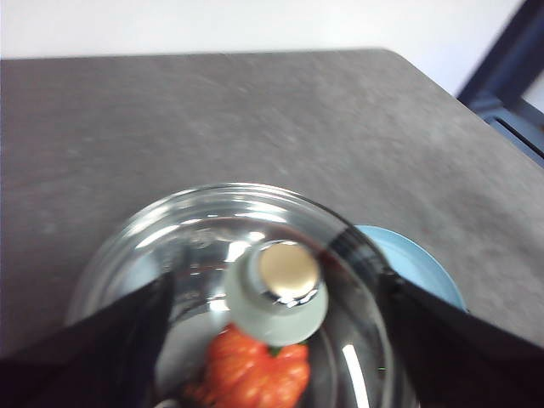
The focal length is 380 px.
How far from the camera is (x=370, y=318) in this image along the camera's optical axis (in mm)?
319

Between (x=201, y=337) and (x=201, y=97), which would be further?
(x=201, y=97)

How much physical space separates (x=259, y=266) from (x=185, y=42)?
24.54 inches

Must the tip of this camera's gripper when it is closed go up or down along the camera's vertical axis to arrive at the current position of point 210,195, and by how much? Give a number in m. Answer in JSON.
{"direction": "up", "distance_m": 0.038}

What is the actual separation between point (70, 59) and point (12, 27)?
0.095m

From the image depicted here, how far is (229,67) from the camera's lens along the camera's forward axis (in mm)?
774

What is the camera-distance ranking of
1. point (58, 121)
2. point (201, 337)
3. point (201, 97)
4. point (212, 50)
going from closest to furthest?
1. point (201, 337)
2. point (58, 121)
3. point (201, 97)
4. point (212, 50)

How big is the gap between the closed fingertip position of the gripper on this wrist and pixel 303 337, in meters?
0.123

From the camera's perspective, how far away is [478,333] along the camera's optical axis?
0.087 m

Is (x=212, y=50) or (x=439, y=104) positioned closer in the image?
(x=212, y=50)

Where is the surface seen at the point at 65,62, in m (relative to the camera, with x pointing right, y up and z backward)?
(-0.347, 0.232, -0.631)

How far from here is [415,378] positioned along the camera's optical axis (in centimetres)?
10.7

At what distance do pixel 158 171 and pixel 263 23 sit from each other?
1.445ft

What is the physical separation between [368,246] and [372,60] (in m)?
0.804

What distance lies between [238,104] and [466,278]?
0.467m

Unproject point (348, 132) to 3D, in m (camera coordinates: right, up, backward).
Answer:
(0.135, 0.139, -0.740)

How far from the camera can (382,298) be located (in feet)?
0.429

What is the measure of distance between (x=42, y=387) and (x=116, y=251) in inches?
8.78

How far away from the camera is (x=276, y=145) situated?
0.645m

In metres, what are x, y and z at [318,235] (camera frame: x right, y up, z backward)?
(0.036, -0.029, -0.351)

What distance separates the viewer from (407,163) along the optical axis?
2.376 ft

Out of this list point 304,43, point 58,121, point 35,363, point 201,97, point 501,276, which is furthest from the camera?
point 304,43

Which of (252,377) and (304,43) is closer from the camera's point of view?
(252,377)

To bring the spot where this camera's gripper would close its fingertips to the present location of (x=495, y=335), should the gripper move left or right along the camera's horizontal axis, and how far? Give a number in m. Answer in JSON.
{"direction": "right", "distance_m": 0.047}

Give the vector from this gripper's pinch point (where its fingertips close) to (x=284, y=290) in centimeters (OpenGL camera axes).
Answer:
(0.2, -2.1, -10.2)

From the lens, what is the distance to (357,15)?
92.2 centimetres

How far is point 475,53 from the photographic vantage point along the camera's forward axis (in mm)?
1313
